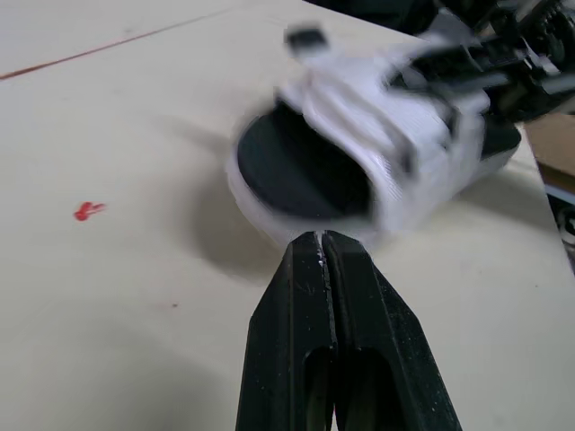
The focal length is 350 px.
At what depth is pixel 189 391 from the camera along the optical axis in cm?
11.0

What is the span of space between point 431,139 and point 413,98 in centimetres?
2.0

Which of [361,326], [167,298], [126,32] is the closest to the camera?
[361,326]

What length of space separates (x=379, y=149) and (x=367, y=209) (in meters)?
0.025

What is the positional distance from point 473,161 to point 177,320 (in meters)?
0.165

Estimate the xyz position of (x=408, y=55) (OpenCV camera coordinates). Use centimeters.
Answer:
(5.6, -7.5, 16.3)

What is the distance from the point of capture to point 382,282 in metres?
0.072

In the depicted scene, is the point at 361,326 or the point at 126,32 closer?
the point at 361,326

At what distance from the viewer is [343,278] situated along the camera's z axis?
0.225 ft

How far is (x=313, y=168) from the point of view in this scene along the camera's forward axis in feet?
0.500

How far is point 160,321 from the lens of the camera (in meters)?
0.131

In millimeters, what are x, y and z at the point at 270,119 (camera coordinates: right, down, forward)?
(-8, -46, 170)

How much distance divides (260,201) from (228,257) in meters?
0.034

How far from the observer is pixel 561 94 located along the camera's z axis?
0.577ft

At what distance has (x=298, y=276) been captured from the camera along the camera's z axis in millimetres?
71

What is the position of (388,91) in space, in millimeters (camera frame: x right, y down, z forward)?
(42, -53, 148)

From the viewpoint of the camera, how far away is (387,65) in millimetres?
157

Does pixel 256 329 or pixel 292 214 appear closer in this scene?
pixel 256 329

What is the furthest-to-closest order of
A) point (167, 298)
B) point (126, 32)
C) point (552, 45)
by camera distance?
point (126, 32)
point (552, 45)
point (167, 298)

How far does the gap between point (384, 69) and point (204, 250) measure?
0.375ft

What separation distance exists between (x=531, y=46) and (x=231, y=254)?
0.183m

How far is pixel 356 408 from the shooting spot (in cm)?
6.0

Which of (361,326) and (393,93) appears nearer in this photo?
(361,326)
